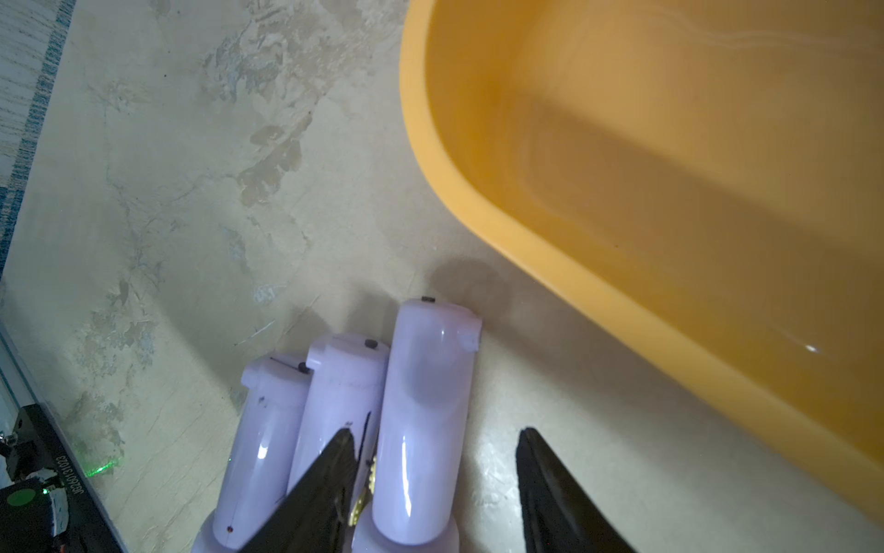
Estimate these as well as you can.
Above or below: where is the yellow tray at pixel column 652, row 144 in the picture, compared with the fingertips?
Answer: above
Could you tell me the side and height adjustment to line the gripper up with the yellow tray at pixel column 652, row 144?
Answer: right 3.3 inches, up 3.0 inches
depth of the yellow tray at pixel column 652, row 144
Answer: 4.8 inches
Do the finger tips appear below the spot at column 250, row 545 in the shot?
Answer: no
